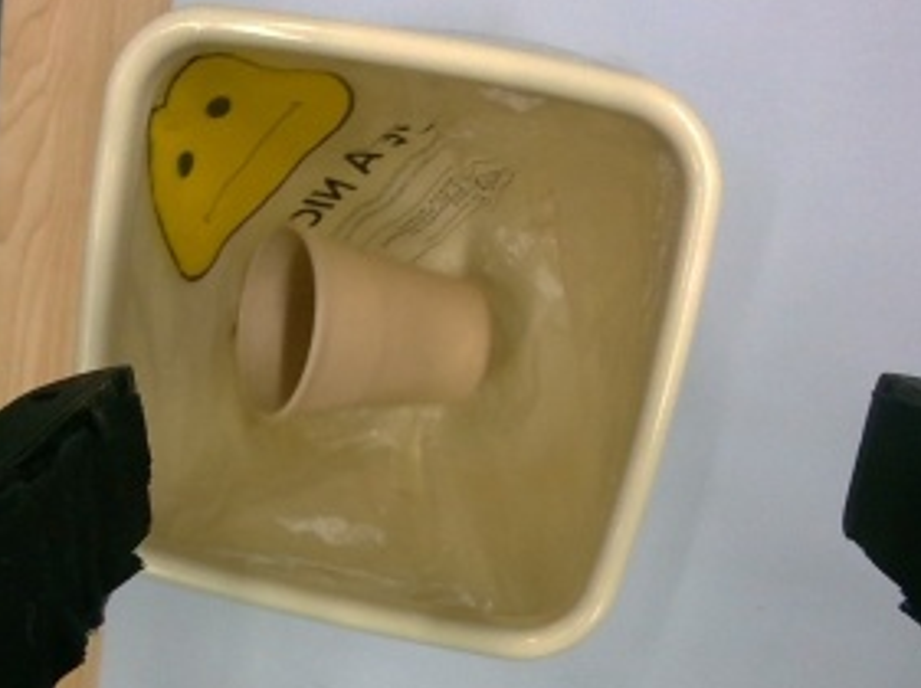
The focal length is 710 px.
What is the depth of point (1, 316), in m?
0.380
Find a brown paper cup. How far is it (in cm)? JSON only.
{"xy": [368, 325], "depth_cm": 24.0}
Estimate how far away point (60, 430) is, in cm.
7.5
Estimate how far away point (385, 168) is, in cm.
27.1
